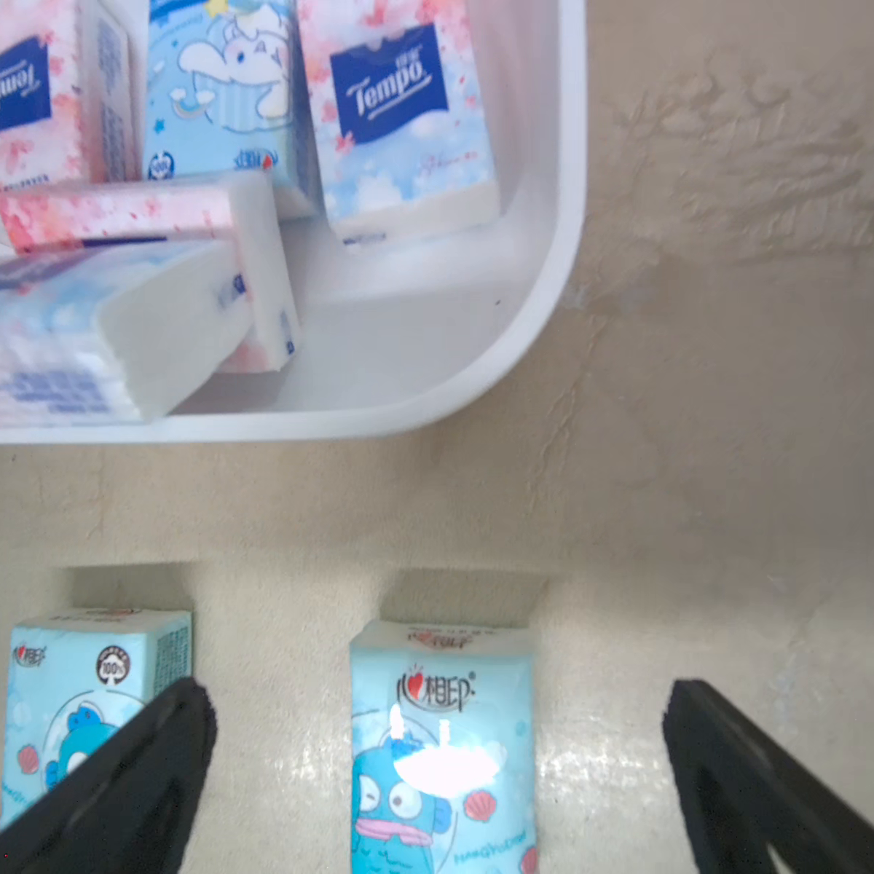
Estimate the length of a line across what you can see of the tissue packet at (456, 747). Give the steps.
Physical size ≈ 5.0 cm
Endpoints: (352, 747), (533, 747)
Size in pixels = 533 − 352 = 181 px
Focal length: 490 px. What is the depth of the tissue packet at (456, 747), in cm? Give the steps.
Depth = focal length × physical size ÷ size in pixels = 490 × 5.0 ÷ 181 = 13.5 cm
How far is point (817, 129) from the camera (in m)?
0.158
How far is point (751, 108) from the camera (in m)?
0.161
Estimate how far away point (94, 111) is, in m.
0.172
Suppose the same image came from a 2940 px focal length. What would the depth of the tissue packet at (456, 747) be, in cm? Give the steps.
Depth = focal length × physical size ÷ size in pixels = 2940 × 5.0 ÷ 181 = 81.2 cm
